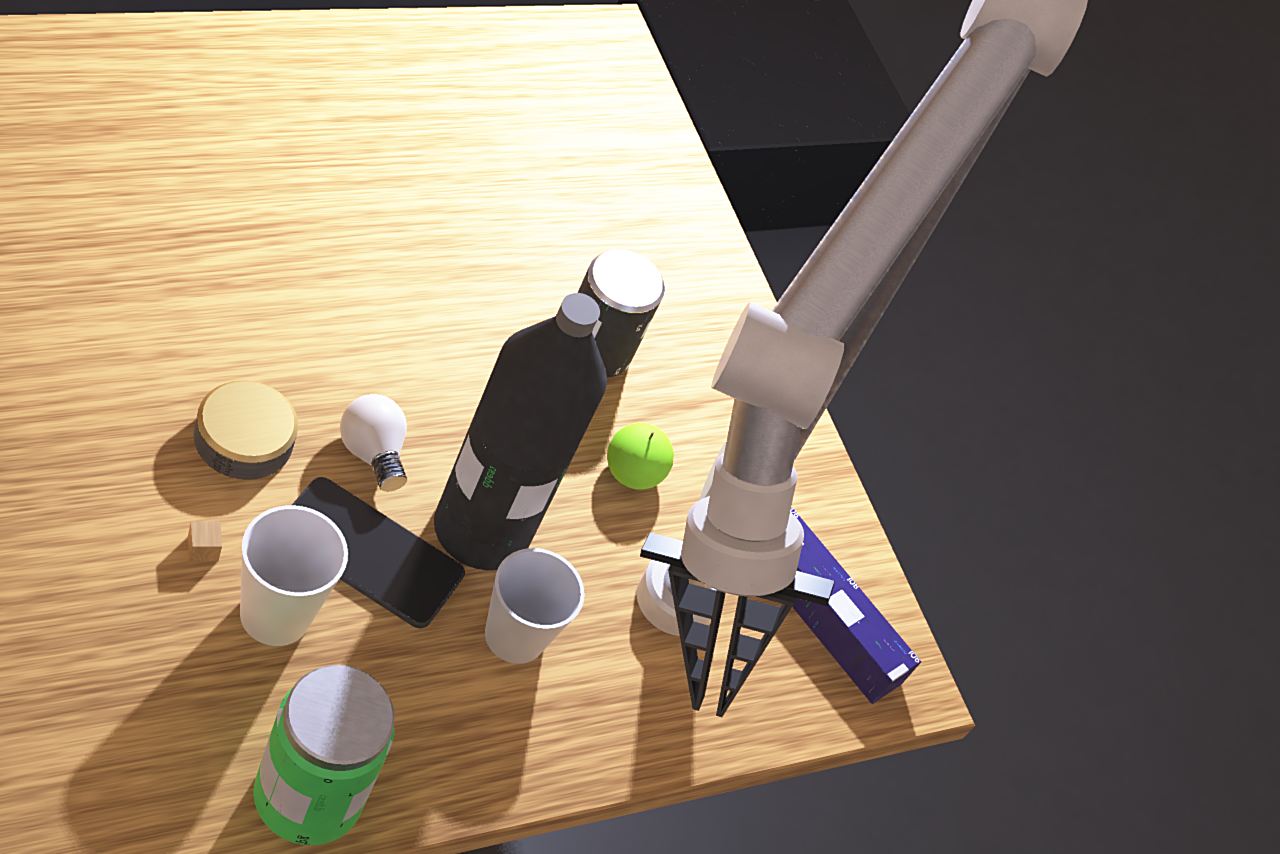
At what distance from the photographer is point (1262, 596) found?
3.15 m

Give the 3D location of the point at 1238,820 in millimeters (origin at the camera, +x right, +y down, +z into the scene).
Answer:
(917, 603, 2858)

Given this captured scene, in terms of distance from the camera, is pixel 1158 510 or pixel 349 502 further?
pixel 1158 510

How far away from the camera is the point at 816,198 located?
3.26 metres

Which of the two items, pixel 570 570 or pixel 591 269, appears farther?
pixel 591 269

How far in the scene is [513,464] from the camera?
1486 millimetres

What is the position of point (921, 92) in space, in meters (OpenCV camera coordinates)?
(0.550, -0.654, 3.645)

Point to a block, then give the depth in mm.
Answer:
[204, 541], 1516 mm

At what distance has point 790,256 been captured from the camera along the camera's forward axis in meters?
3.27

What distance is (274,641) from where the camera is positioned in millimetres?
1500

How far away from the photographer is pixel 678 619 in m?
1.19

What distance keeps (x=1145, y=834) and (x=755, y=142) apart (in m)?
1.25

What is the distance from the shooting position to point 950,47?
3.76 meters

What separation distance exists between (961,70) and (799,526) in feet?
0.98

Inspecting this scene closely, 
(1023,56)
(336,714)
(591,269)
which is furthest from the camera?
(591,269)

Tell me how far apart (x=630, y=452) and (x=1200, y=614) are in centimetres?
171.4

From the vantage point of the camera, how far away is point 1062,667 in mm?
2926

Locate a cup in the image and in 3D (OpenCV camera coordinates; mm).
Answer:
(533,599), at (-90, 146, 1581)

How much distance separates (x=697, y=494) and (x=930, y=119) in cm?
65.3
